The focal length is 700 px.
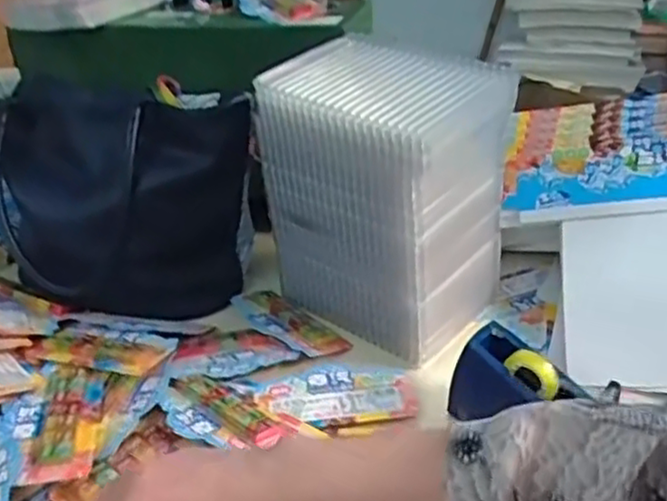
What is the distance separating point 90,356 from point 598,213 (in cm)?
54.3

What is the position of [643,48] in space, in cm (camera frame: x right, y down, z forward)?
(92.7, -60.3, 207.1)

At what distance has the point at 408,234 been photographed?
2.003 ft

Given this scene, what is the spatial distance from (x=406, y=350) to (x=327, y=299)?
0.103 metres

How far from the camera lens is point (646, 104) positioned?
2.852 feet

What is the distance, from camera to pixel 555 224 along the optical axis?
2.560ft

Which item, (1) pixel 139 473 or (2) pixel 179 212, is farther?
(2) pixel 179 212

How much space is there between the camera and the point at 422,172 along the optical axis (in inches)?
22.25

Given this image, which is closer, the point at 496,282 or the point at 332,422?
the point at 332,422

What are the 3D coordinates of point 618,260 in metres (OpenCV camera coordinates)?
(0.309, 0.011, 0.749)

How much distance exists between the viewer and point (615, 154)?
0.776 meters

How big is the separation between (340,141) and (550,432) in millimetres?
333

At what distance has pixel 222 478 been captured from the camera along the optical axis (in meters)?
0.408

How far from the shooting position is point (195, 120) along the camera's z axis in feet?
2.270

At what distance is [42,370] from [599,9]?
1799mm

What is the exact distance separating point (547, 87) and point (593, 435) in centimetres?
95.2

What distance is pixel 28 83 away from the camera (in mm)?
776

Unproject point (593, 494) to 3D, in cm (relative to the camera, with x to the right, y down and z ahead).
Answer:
(12.9, 12.1, 34.2)

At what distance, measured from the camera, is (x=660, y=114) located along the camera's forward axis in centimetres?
87.6

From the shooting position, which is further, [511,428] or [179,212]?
[179,212]

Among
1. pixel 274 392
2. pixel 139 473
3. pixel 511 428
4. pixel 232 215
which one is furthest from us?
pixel 232 215

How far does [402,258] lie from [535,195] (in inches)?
9.92

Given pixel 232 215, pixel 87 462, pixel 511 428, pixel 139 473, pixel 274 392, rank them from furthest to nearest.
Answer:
pixel 232 215 → pixel 274 392 → pixel 87 462 → pixel 139 473 → pixel 511 428
